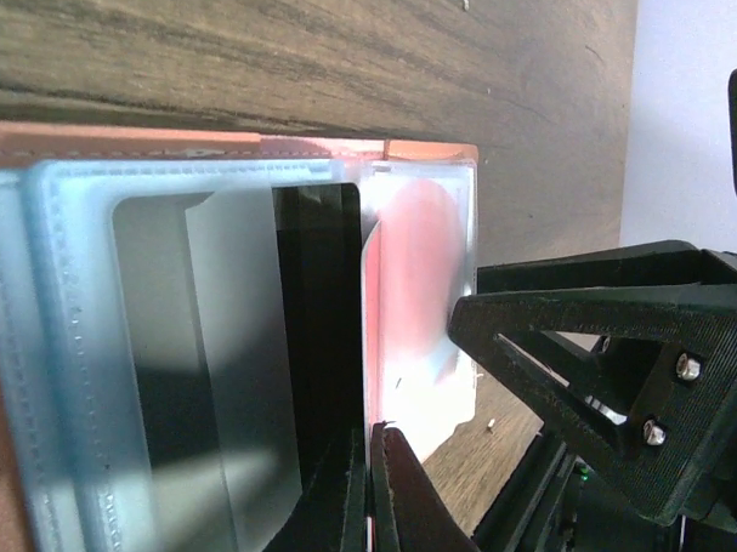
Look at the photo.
- Looking at this photo, what's the depth of the point at (608, 538), in cm?
= 32
- Looking at this photo, what's the depth of the point at (667, 157), in cm?
= 55
- Looking at this photo, what's the depth of the point at (393, 297), in cm?
= 13
- Looking at this photo, what's the depth of the point at (344, 17), in cm?
= 11
- Looking at this photo, what's the depth of the point at (380, 371), in cm?
= 13
- Looking at this photo, what's the depth of the point at (457, 107), in cm?
= 17
- Depth reading at the point at (606, 323), in cm?
= 13
- I'm wondering how far the point at (606, 323) is from the point at (344, 17). Give it in cm.
= 10
